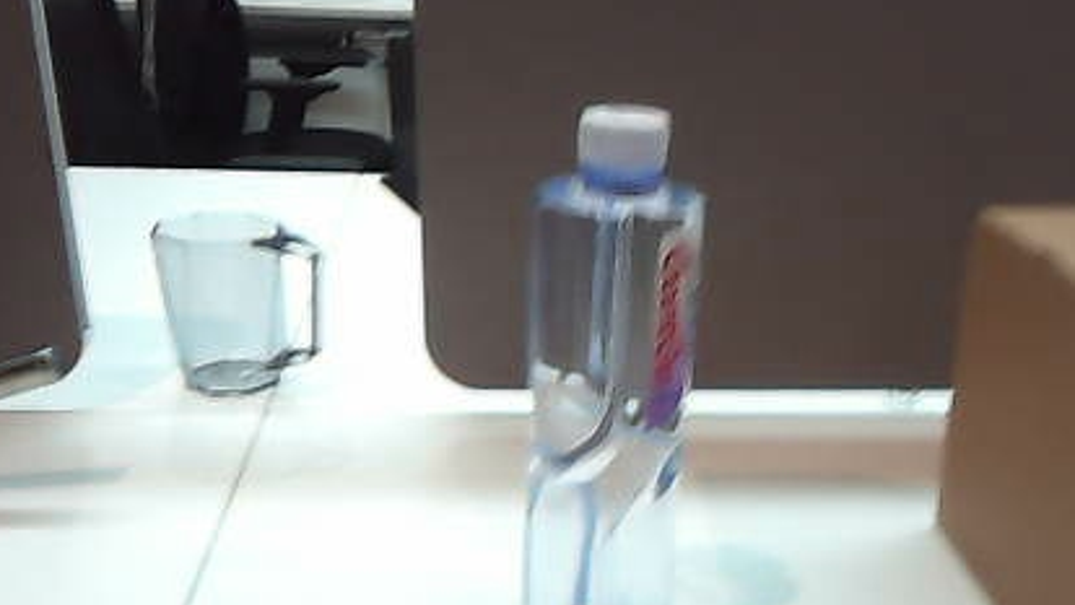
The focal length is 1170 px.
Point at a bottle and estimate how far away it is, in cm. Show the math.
Position in the image: (616, 232)
Edges: (531, 386), (682, 397)
Apparent span = sqrt((682 - 531)^2 + (397 - 386)^2) = 151 px
Physical span: about 5.8 cm
Depth = focal length * physical span / apparent span = 1170 * 5.8 / 151 = 44.9 cm
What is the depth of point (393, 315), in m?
0.934
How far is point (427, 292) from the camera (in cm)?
70.8
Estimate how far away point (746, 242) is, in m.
0.707
